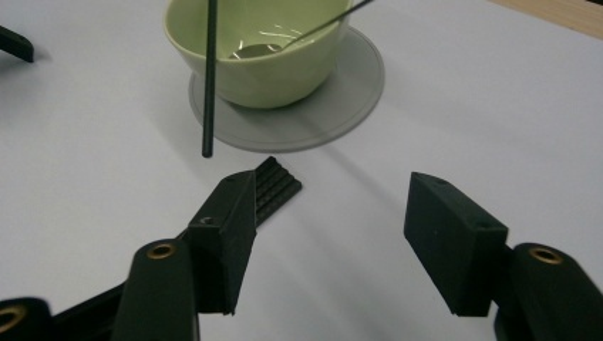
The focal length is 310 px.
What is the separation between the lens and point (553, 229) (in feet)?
0.573

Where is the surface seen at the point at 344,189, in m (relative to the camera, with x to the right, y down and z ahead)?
(0.028, 0.012, 0.199)

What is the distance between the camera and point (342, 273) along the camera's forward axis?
172mm

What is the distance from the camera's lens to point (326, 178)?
0.671 ft

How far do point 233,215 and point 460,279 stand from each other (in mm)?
56

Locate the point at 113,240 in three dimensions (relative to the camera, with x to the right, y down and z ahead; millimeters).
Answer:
(-118, 45, 193)

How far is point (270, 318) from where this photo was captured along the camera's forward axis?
0.162 m

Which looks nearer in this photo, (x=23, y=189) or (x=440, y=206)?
(x=440, y=206)

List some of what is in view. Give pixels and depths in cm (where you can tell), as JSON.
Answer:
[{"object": "black stick", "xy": [208, 85]}, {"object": "bowl", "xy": [259, 67], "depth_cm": 17.0}]

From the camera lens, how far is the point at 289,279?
0.566 ft

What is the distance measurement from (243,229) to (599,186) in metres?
0.220

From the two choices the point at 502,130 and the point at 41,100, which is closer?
the point at 502,130

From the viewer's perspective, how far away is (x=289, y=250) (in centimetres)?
18.1

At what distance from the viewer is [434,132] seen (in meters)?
0.217

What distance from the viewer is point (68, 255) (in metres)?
0.191

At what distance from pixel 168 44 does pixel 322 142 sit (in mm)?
193

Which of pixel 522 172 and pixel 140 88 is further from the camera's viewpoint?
pixel 140 88

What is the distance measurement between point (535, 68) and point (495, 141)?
8.6 centimetres
